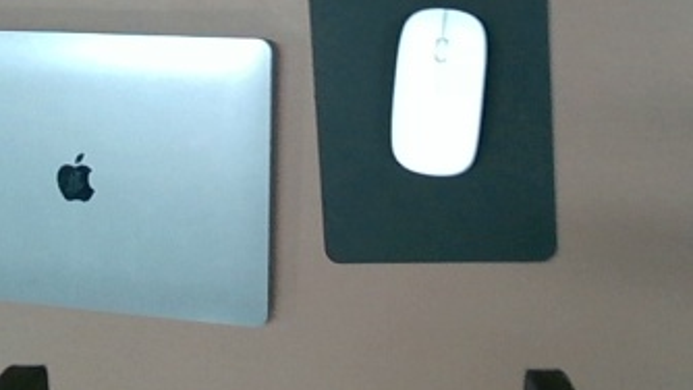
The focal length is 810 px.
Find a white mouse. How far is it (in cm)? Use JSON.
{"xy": [442, 40], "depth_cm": 53.1}
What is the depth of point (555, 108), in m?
0.55
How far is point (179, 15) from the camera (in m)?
0.58
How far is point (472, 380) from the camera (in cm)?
57.7
